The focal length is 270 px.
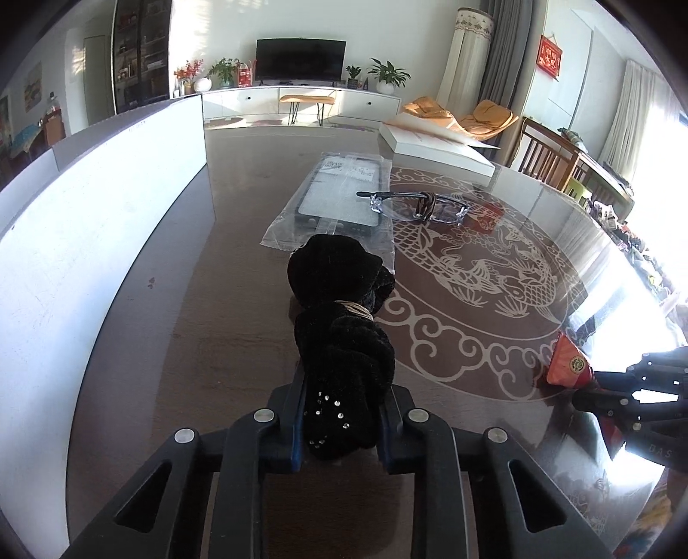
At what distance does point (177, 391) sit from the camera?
0.124m

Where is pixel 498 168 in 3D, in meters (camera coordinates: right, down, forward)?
(0.388, -0.314, 0.492)

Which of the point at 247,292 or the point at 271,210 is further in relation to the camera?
the point at 271,210

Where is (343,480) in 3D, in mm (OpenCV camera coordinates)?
(3, 89, 108)

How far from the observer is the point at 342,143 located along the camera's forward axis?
1.311 ft

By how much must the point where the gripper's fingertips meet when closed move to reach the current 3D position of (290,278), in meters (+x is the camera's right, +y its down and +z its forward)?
(-0.026, -0.047, 0.016)

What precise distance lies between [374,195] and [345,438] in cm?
22.2

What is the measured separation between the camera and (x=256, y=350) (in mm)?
149

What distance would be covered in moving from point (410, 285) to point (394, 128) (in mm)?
414

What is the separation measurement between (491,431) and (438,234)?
216 mm

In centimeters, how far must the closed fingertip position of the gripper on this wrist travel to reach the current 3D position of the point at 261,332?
5.5

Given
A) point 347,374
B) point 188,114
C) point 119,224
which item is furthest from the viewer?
point 188,114

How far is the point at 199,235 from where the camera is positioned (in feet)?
0.684

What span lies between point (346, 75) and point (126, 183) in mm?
3083

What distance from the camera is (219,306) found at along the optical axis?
165mm

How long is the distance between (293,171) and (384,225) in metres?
0.152

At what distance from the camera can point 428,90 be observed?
2.170 metres

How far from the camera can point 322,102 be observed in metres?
2.034

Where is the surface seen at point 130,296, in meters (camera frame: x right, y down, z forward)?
(-0.158, -0.002, 0.158)

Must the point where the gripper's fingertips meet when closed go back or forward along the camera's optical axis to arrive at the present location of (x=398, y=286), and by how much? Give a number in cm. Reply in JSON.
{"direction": "forward", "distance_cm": 6.1}

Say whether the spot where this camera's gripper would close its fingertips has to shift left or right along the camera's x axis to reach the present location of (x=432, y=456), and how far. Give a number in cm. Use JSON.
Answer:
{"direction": "right", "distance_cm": 2.5}

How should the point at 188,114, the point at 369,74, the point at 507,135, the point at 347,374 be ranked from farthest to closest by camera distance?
the point at 369,74 → the point at 507,135 → the point at 188,114 → the point at 347,374

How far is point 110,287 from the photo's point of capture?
148 millimetres

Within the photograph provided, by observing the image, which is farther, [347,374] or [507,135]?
[507,135]

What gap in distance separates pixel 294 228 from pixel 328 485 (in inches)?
7.60

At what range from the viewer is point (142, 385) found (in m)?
0.121

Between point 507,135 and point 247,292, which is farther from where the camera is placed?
point 507,135
